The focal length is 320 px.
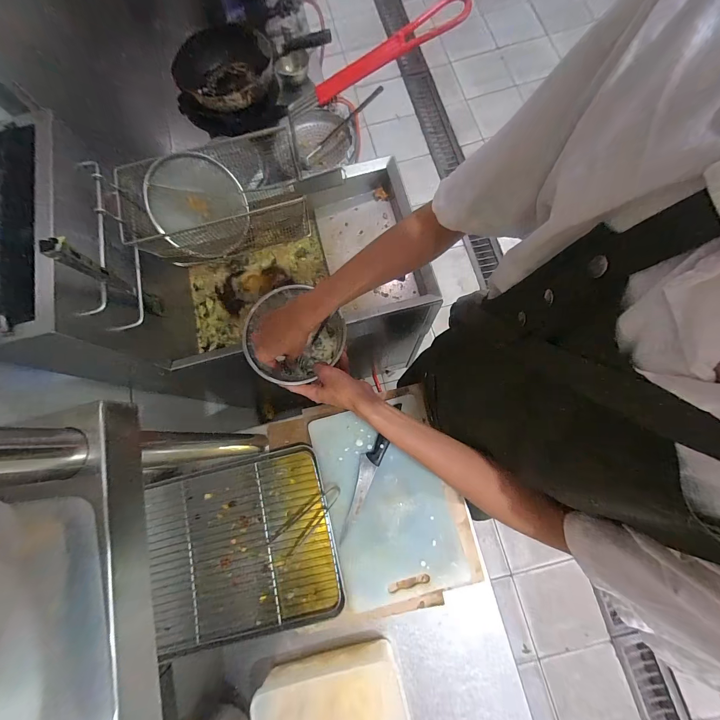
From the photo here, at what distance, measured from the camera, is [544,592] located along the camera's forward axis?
1.352 metres

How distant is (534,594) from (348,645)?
1.196 meters

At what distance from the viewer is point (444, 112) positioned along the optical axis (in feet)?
5.921

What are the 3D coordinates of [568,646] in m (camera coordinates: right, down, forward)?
(0.847, 1.162, 1.278)

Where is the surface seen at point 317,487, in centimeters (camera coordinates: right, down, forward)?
(-8.4, 25.5, 62.8)

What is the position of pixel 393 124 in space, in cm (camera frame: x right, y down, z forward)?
(20.1, -140.3, 188.0)

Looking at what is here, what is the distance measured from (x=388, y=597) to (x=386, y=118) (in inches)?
88.71

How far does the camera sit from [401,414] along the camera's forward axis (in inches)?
17.58

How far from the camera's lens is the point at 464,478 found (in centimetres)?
39.4

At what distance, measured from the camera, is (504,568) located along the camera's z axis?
132.8cm

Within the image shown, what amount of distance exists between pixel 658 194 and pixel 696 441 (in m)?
0.142

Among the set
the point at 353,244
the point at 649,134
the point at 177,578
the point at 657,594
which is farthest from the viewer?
the point at 353,244

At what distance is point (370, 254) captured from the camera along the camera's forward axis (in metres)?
0.446

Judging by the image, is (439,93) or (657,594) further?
(439,93)

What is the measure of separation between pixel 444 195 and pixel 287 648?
764 mm

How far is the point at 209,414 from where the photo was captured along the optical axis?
3.444 feet

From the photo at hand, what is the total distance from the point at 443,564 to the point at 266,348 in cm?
50.4

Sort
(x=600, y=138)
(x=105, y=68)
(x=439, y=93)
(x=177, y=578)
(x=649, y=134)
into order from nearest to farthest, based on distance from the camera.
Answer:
(x=649, y=134), (x=600, y=138), (x=177, y=578), (x=105, y=68), (x=439, y=93)

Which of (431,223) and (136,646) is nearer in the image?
(431,223)

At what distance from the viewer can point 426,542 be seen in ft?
1.935

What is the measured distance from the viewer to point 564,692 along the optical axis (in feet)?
4.148

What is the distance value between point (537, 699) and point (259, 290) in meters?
1.844
